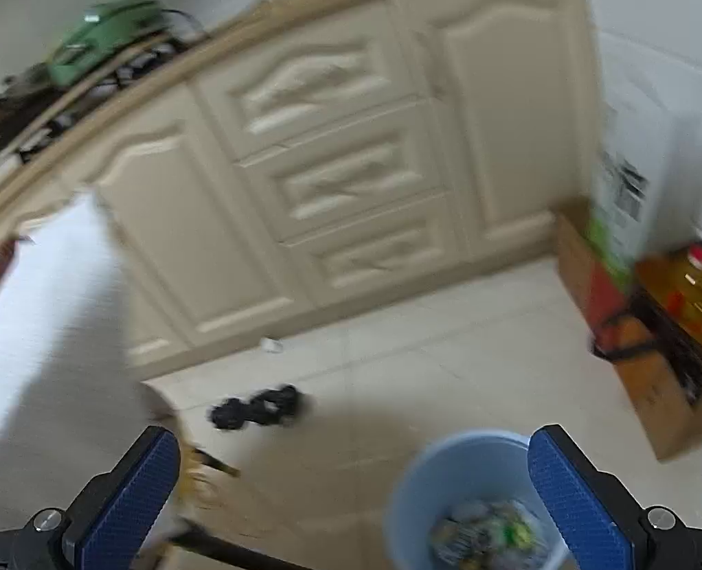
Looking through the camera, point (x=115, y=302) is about 0.243 m away.
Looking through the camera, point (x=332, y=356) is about 1.071 m away.
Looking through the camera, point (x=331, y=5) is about 0.637 m away.
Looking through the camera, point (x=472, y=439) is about 0.528 m away.
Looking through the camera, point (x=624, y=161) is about 0.581 m away.
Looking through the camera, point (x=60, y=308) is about 0.223 m away.
